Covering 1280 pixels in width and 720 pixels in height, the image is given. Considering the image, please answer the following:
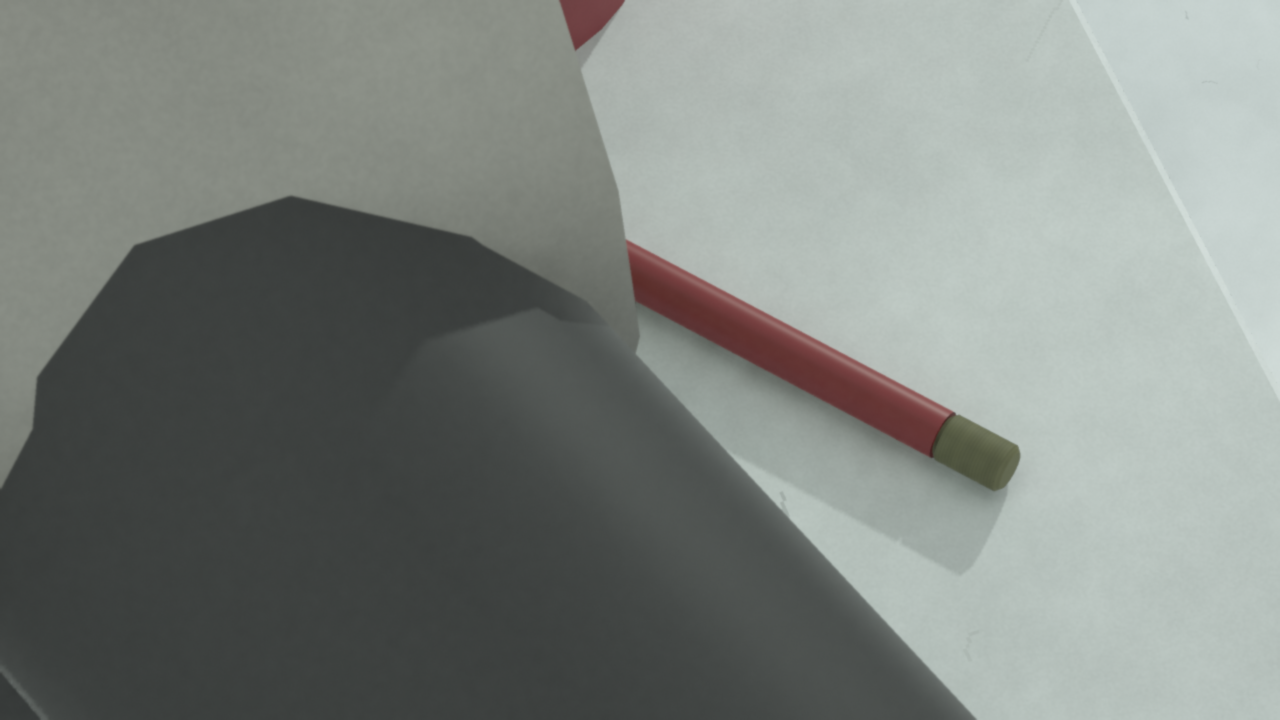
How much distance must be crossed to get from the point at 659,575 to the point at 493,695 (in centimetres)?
2.3

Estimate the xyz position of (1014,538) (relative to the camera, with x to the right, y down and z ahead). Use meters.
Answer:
(0.069, 0.033, 0.968)

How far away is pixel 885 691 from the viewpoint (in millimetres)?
557

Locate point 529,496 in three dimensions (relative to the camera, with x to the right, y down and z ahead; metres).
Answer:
(-0.012, 0.014, 0.556)

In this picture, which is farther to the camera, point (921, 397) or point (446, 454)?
point (921, 397)

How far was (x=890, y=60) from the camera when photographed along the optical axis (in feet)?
3.379

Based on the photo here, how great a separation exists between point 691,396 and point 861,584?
52 mm

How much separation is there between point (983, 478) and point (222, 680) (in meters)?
0.425

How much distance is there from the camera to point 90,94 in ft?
1.856

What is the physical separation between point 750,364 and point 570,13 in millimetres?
82

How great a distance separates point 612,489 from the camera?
0.561 metres

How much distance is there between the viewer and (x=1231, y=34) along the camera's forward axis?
2096 millimetres

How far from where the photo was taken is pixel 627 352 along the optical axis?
0.588 m

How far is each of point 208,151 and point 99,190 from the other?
13mm

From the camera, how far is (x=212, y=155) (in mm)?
568

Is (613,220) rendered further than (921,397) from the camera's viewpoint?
No

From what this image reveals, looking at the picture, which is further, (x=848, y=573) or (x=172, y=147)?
(x=848, y=573)

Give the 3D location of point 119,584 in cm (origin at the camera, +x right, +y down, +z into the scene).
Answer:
(-5.6, 2.4, 56.3)

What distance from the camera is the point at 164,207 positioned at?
0.567 metres

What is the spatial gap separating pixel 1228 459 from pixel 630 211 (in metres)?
0.125

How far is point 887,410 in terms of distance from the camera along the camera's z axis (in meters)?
0.974
